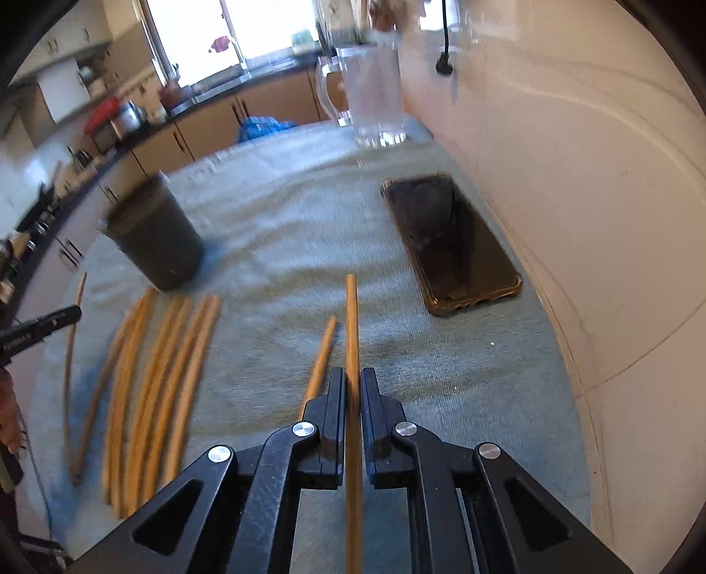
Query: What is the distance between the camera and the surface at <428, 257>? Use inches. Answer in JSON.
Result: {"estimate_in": 8.0}
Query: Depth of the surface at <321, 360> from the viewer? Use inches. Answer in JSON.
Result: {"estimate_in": 7.0}
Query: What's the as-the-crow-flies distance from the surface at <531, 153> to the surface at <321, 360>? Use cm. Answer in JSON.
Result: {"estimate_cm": 38.5}
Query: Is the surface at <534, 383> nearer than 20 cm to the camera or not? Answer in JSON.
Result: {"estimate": true}
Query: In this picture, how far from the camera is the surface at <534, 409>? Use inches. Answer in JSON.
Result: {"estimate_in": 5.2}
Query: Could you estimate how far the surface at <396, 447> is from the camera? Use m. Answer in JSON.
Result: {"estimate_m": 0.075}
